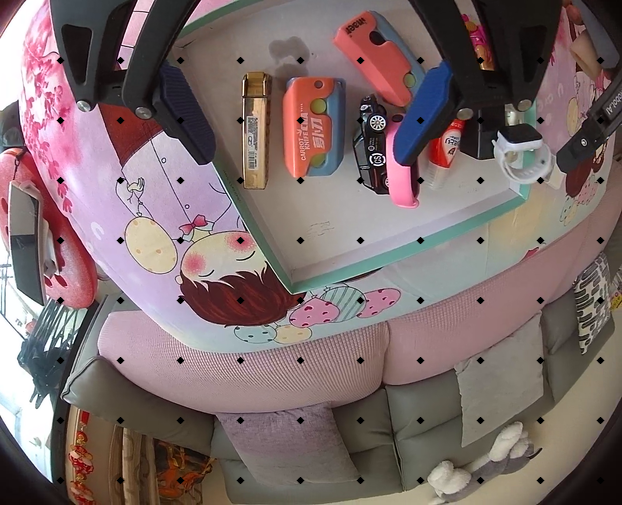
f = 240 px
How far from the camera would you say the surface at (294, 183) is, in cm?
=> Around 18.8 cm.
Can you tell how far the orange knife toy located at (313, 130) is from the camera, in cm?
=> Around 14.5 cm.
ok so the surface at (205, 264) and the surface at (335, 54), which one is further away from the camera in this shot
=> The surface at (205, 264).
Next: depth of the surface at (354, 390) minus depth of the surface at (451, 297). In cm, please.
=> Around 19.1 cm.
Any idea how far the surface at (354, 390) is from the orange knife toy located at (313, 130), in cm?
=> Around 67.2 cm.
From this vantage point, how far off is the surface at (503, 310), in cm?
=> Around 41.4 cm.
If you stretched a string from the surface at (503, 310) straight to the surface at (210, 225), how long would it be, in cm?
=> Around 64.1 cm.
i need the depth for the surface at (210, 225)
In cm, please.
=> Around 19.6 cm.
